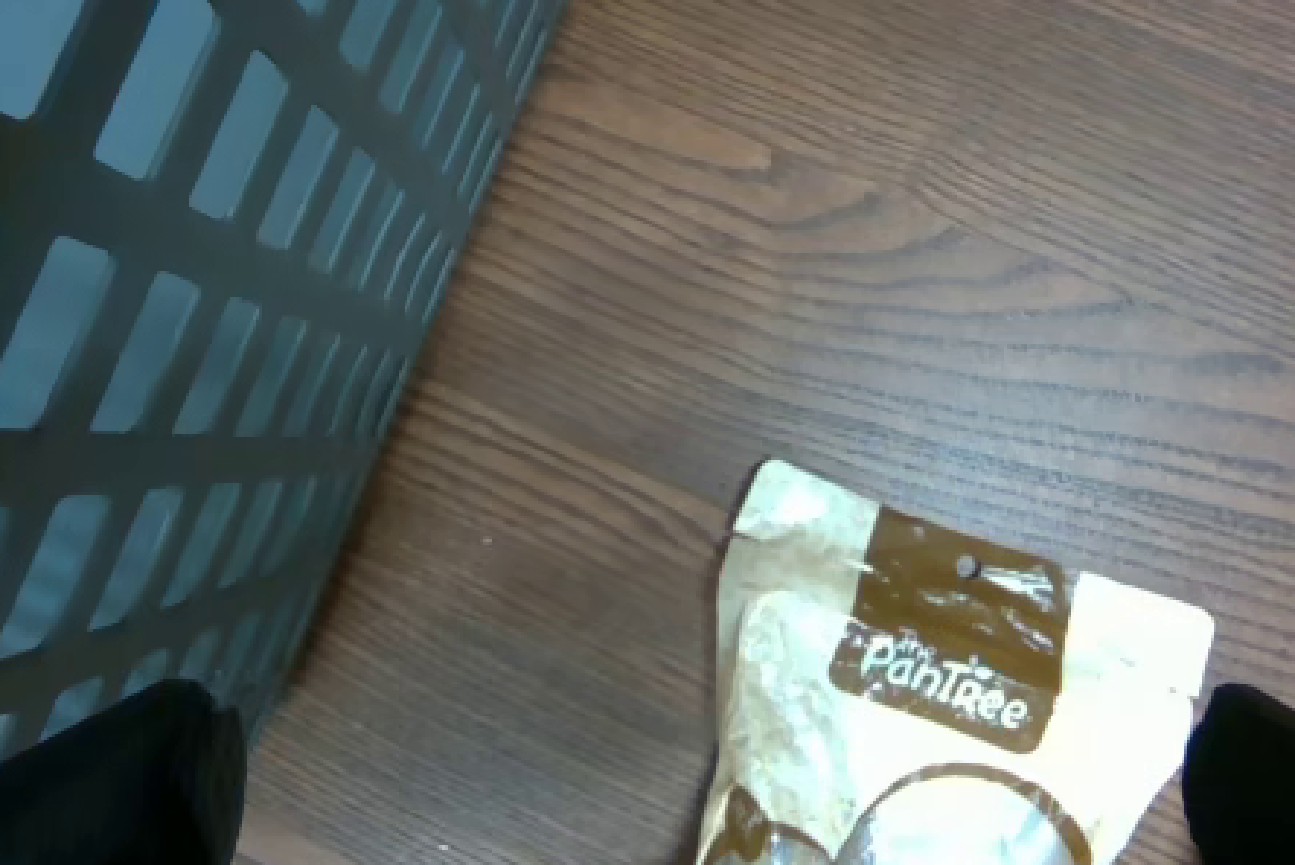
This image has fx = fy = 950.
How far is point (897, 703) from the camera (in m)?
0.299
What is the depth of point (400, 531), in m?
0.329
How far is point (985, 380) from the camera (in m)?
0.323
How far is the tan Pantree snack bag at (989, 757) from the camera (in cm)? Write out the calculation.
True size ~ 14.3 cm
Edge pixels: (716, 689), (1151, 798)
Apparent size = sqrt((1151 - 716)**2 + (798 - 689)**2) = 448 px
Depth = focal length * true size / apparent size = 950 * 14.3 / 448 = 30.3 cm
